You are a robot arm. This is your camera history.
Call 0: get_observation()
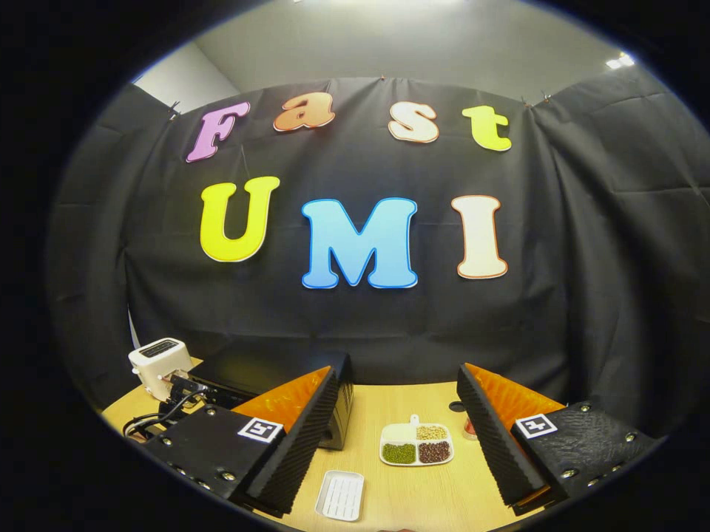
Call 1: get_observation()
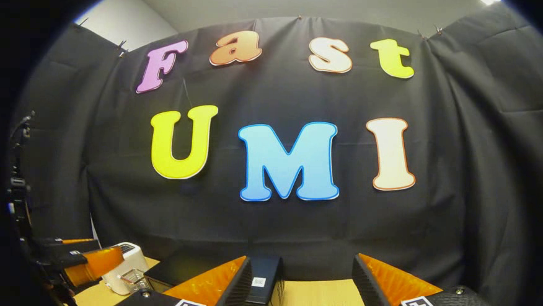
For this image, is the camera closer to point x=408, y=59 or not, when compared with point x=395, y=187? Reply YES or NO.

NO

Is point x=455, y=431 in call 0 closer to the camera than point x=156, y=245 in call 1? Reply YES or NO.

YES

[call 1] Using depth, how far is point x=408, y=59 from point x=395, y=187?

about 71.5 centimetres

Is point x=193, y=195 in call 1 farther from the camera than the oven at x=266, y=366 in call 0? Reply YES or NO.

YES

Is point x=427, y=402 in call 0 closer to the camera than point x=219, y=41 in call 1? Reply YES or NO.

YES

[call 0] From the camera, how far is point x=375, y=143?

about 69.3 centimetres

